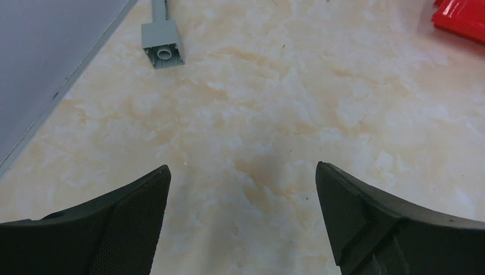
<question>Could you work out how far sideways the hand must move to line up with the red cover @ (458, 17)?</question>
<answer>190 mm right</answer>
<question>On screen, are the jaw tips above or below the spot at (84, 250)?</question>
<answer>above</answer>
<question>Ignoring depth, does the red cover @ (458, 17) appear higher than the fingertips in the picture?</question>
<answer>yes</answer>
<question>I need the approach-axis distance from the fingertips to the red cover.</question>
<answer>142 mm</answer>
